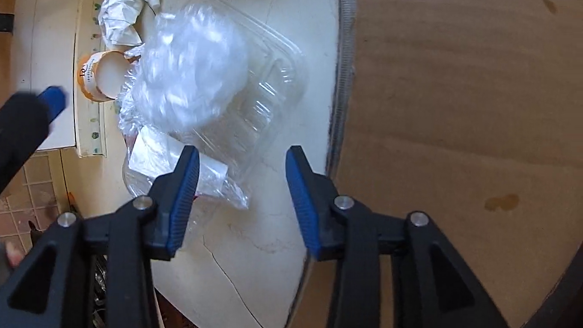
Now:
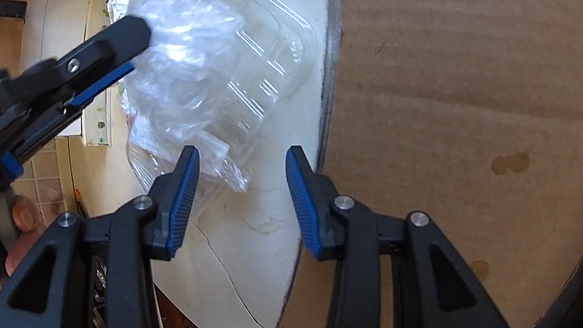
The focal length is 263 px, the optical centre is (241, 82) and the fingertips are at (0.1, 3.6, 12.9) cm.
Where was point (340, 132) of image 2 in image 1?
[348, 172]
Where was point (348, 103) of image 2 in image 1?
[357, 146]
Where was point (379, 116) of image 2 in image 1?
[386, 159]
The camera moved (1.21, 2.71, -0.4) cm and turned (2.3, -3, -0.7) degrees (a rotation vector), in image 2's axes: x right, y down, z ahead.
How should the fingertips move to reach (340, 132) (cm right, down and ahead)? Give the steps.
Match in image 1: (348, 172)
Lens distortion: too large to triangulate
Depth by eye ~ 12.6 cm
Right of the camera ~ 5.1 cm
Down from the camera ~ 2.5 cm
From the fingertips = (right, down, depth) - fingertips = (5.1, 2.5, 12.6) - (0.1, 3.6, 12.9) = (5.0, -1.1, -0.3) cm
Is that point where the fingertips would close? maybe
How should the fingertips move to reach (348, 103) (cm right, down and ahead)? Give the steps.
Match in image 1: (357, 146)
Lens distortion: large, but it mostly cancels out here
With the camera's turn undone = (357, 146) rotated by (-2.3, 3, 0.7) degrees = (374, 161)
Shift in y = 161 - 103 = 58 px
Pixels from centre = 161 - 82 = 79 px
Depth = (focal length * move down - pixels from centre * move ahead) / shift = (263 * 2.71 - 79 * (-0.4)) / 58 = (712.73 - (-31.6)) / 58 = 744.33 / 58 = 12.8 cm
Right of the camera ~ 5.5 cm
Down from the camera ~ 1.1 cm
From the fingertips = (right, down, depth) - fingertips = (5.5, 1.1, 12.8) - (0.1, 3.6, 12.9) = (5.4, -2.5, -0.1) cm
Is that point where the fingertips would close? no
